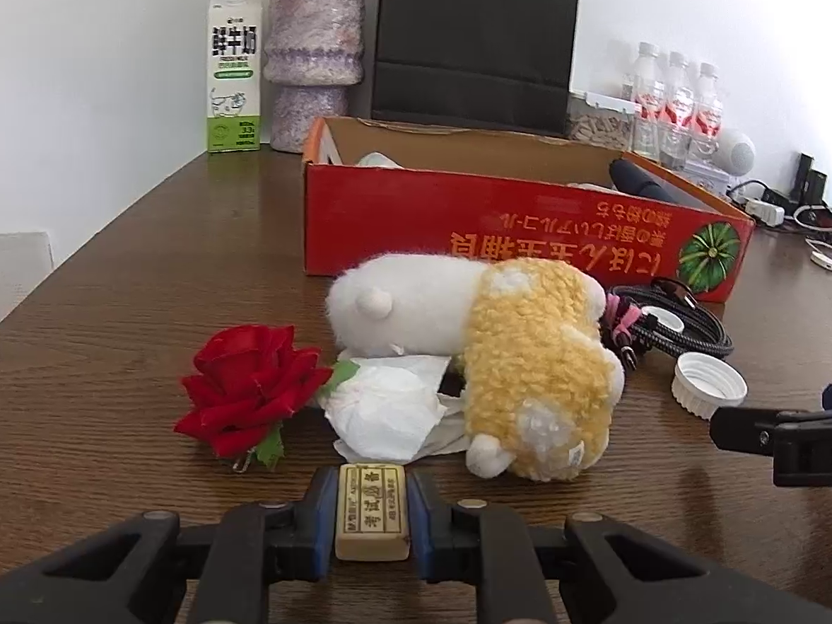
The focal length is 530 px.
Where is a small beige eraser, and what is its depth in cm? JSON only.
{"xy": [372, 512], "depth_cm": 12.7}
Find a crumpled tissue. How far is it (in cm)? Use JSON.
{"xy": [386, 408], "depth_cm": 18.5}
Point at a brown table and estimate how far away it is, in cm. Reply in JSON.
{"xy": [61, 373], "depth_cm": 22.8}
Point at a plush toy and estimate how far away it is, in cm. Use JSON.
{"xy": [492, 359], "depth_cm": 18.5}
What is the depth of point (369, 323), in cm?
22.0
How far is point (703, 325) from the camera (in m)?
0.299
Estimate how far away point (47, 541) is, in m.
0.147
